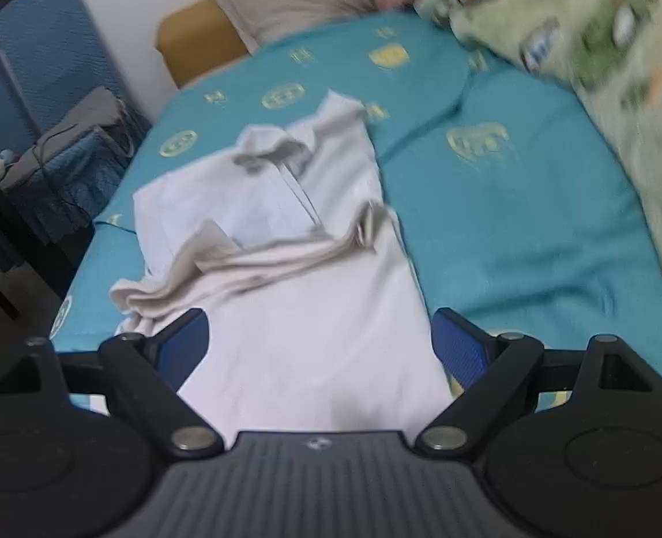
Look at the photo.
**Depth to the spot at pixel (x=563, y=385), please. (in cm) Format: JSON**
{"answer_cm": 8.9}

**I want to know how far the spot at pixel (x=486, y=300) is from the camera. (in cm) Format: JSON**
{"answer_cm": 28.7}

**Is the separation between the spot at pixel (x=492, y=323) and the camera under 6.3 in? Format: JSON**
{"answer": false}

